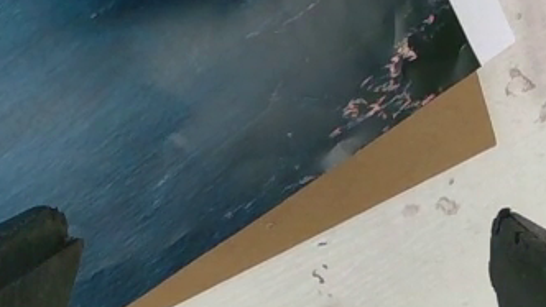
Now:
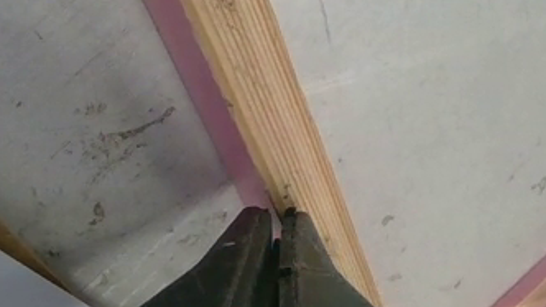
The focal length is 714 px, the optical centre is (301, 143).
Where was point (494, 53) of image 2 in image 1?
out of view
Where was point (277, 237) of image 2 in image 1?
on the gripper
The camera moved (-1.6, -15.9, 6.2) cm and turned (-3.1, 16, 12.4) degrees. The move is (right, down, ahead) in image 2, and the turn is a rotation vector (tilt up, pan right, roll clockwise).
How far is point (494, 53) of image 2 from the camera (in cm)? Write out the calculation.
Same point in image 1: out of view, so can't triangulate
Estimated depth: about 20.1 cm
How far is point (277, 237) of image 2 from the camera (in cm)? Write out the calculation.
Same point in image 1: it moves with the camera, so can't triangulate
Estimated depth: about 12.6 cm
